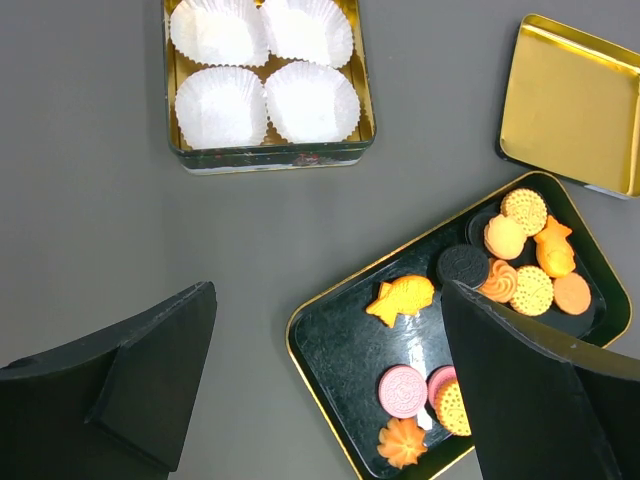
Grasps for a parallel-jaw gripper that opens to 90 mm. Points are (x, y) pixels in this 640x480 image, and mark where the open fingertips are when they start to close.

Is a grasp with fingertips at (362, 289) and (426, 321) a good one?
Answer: Yes

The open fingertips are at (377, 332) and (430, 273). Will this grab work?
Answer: No

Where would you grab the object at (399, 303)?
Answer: [[374, 342], [418, 256]]

